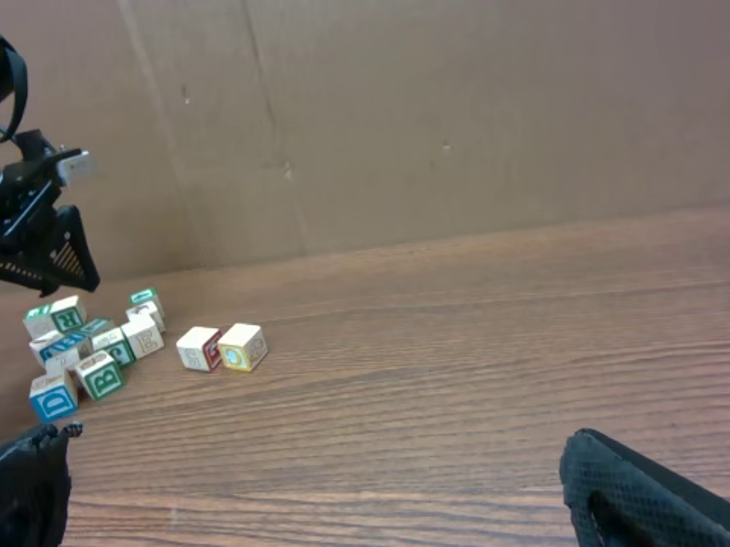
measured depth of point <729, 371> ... 348 millimeters.
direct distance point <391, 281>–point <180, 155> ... 311 millimeters.
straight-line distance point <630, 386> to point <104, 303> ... 600 millimeters.
